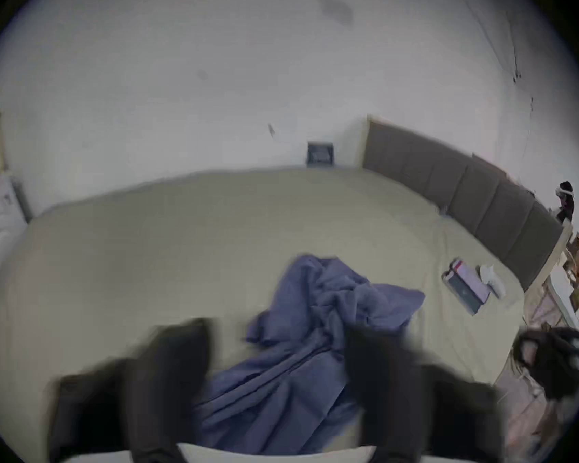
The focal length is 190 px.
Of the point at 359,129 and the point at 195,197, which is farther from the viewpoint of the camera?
the point at 359,129

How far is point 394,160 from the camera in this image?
892 mm

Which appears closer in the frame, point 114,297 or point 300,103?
point 114,297

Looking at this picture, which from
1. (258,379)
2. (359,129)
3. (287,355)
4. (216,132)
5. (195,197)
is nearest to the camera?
(258,379)

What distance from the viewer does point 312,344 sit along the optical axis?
231 mm

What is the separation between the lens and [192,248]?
412 mm

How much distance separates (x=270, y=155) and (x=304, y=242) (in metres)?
0.69

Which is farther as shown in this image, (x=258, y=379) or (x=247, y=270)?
(x=247, y=270)

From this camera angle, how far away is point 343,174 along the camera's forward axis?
970mm

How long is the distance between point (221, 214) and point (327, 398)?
0.52 meters

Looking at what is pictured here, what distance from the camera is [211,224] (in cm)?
50.2

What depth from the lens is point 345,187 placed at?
806 millimetres

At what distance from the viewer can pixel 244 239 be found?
1.513 feet

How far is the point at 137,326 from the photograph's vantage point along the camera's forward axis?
23.2 centimetres

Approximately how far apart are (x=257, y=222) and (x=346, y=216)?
279mm

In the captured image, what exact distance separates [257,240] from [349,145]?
1002mm

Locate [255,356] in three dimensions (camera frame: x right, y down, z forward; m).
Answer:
(-0.048, 0.182, 0.241)

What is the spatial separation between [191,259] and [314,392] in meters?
0.35

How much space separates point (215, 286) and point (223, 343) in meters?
0.12

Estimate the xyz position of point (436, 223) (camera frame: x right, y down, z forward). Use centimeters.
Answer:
(56.4, -3.8, 60.9)

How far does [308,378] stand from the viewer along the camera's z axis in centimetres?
19.1

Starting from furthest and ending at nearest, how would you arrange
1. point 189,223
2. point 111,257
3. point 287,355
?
point 189,223 > point 111,257 > point 287,355

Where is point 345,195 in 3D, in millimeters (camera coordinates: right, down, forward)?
(223, -141, 739)
